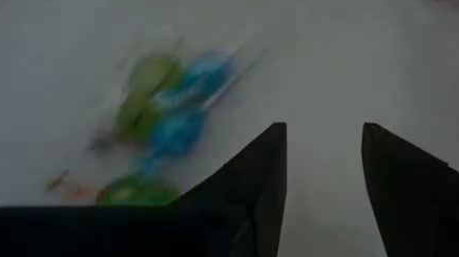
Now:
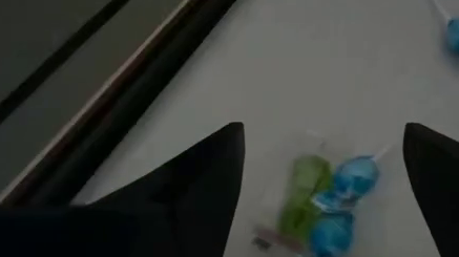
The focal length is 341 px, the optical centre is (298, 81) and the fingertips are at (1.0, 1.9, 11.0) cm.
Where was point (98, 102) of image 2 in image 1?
out of view
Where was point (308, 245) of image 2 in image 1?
[149, 144]
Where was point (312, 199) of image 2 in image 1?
[153, 98]
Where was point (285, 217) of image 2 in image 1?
[121, 118]
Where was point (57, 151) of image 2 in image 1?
out of view
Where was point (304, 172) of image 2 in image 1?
[144, 71]
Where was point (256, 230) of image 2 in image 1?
[97, 132]
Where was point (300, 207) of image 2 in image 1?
[140, 106]
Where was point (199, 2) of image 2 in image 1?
out of view
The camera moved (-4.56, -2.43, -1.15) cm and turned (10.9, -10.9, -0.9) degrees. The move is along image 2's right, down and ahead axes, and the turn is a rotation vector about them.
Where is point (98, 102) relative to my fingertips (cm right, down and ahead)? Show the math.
Match in image 1: out of view, so can't triangulate
Depth by eye: about 21.3 cm
Right of the camera: about -12.7 cm
Down from the camera: about 1.3 cm
From the fingertips = (right, down, depth) - fingertips = (-12.7, 1.3, 21.3) - (1.0, 1.9, 11.0) = (-13.7, -0.6, 10.3) cm
If I closed now, would that point be between the fingertips? no
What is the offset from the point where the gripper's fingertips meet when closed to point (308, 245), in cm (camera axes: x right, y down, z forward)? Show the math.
Match in image 1: (149, 144)
Lens distortion: small
Corrected for the turn = (149, 144) rotated by (-10.9, 10.9, 0.9) degrees = (214, 206)
Shift in x = 214 - 308 = -94 px
Pixels from centre = 214 - 298 = -84 px
Depth = (focal length * move right - pixels from centre * move ahead) / shift = (341 * (-4.56) - (-84) * (-1.15)) / (-94) = (-1554.96 - 96.6) / (-94) = -1651.56 / (-94) = 17.6 cm
Right of the camera = (x - centre x) * depth / focal length = (308 - 298) * 17.6 / 341 = 0.5 cm
Down from the camera = (y - centre y) * depth / focal length = (245 - 81) * 17.6 / 341 = 8.5 cm
From the fingertips = (right, down, depth) - fingertips = (0.5, 8.5, 17.6) - (1.0, 1.9, 11.0) = (-0.5, 6.6, 6.6) cm
If I closed now, would that point be between the fingertips? no
